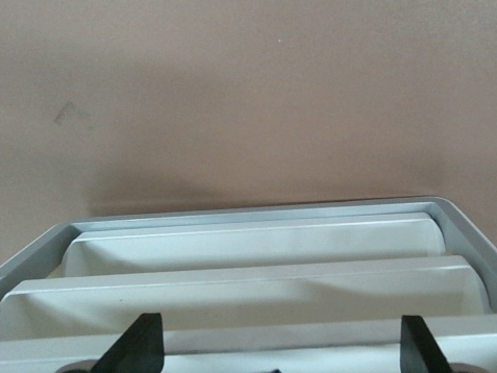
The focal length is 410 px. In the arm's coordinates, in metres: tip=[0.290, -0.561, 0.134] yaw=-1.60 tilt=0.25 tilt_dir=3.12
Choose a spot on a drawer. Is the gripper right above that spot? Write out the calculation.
Drawer: pixel (283, 358)
Where the gripper would land: (282, 338)
Offset right in the image ~ 0.001 m
Offset up in the image ~ -0.002 m
Image right, in the arm's axes = (cos(yaw), sin(yaw)) = (cos(-1.60), sin(-1.60)) = (-0.029, -1.000)
Image up, in the arm's axes = (-sin(yaw), cos(yaw)) = (1.000, -0.029)
Move = offset right * image right + offset up * image up = 0.001 * (-0.029, -1.000) + (-0.002) * (1.000, -0.029) = (-0.002, -0.001) m
New position = tip + move = (0.290, -0.561) + (-0.002, -0.001) = (0.288, -0.562) m
Distance to move = sqrt((-0.002)**2 + (-0.001)**2) = 0.002 m
Lined up (within 0.02 m)? 0.002 < 0.02, so yes
